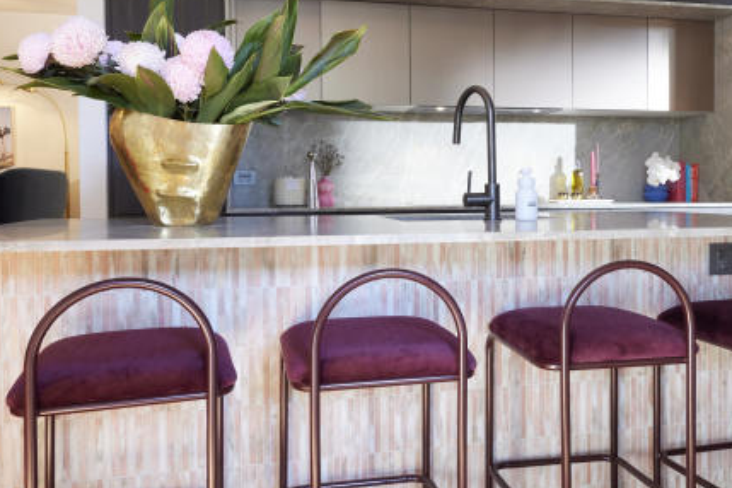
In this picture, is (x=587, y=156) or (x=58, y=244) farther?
(x=587, y=156)

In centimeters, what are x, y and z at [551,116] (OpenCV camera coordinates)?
(116, -78, 515)

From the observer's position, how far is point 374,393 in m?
2.05

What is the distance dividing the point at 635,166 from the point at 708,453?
3364mm

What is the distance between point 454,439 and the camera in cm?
210

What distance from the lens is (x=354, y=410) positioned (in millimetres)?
2041

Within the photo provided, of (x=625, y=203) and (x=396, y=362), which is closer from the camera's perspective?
(x=396, y=362)

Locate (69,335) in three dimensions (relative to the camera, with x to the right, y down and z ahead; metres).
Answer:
(-0.67, 0.21, 1.94)

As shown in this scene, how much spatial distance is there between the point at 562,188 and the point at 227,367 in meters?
3.95

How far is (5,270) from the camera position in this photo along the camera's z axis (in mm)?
1862

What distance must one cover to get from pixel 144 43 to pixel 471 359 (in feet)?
3.36

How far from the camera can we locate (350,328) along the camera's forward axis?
5.59 ft

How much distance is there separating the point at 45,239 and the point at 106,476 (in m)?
0.64

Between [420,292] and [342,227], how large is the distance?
0.81 ft

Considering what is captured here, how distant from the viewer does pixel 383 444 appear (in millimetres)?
2060

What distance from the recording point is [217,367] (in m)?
1.52

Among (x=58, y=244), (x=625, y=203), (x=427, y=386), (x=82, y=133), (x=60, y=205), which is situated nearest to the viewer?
(x=58, y=244)

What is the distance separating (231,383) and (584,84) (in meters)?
3.90

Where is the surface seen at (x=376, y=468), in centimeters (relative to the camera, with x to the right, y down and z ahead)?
(3, 56, 205)

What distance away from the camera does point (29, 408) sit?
1348 millimetres

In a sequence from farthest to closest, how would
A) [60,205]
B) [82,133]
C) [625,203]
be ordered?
[60,205] > [625,203] > [82,133]

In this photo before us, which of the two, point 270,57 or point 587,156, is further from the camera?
point 587,156

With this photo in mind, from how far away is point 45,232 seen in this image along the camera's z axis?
1863 mm
